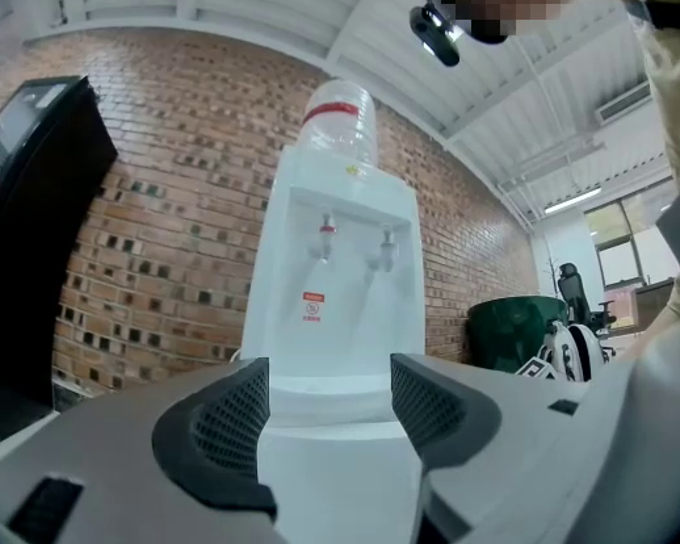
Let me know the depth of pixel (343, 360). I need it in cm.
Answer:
29.7
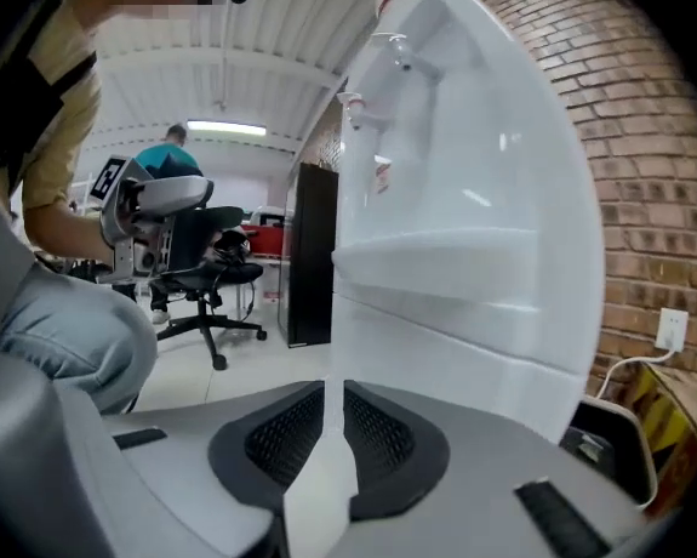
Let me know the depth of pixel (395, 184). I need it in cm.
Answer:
19.8
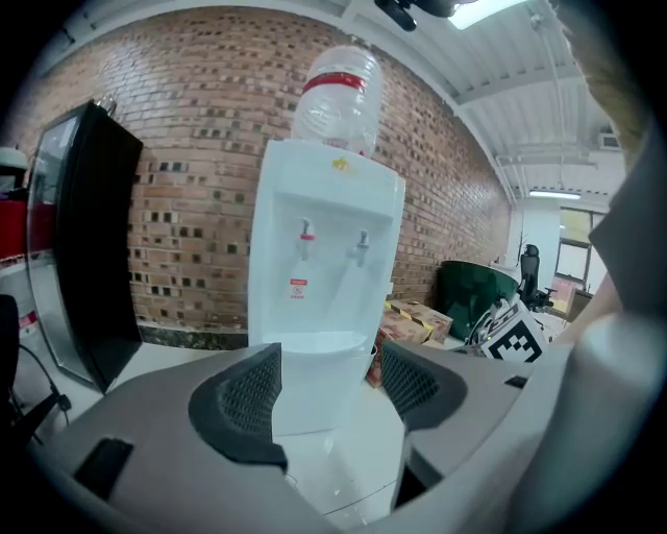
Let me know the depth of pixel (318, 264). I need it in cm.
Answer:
32.3
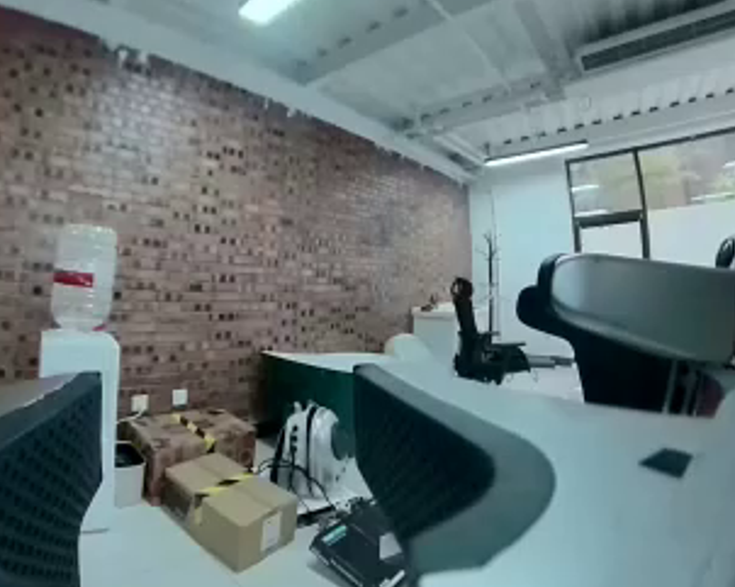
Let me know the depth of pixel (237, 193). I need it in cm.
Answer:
221.7
